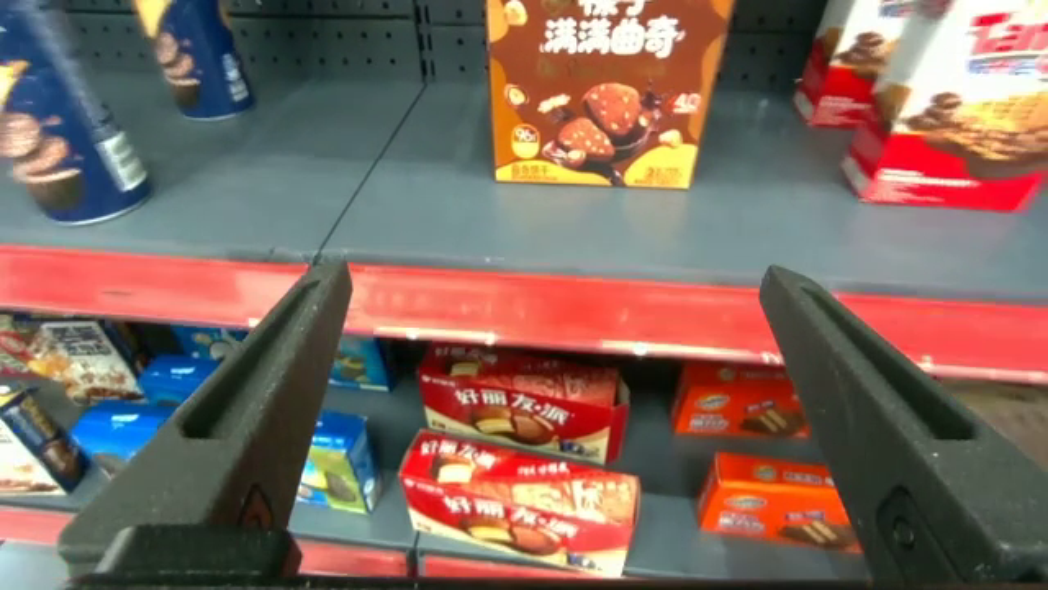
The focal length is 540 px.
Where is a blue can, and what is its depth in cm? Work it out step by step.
Pixel: (187, 27)
Endpoints: (160, 66), (233, 40)
Span in the image = sqrt((233 - 160)^2 + (66 - 40)^2) = 77 px
True span: about 6.0 cm
Depth = focal length * true span / span in the image = 540 * 6.0 / 77 = 42.1 cm
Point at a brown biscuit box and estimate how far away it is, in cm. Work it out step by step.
Pixel: (601, 68)
Endpoints: (492, 94), (711, 94)
Span in the image = 711 - 492 = 219 px
True span: about 13.3 cm
Depth = focal length * true span / span in the image = 540 * 13.3 / 219 = 32.8 cm
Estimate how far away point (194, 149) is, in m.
0.416
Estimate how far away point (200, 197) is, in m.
0.366
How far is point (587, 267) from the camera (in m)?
0.310
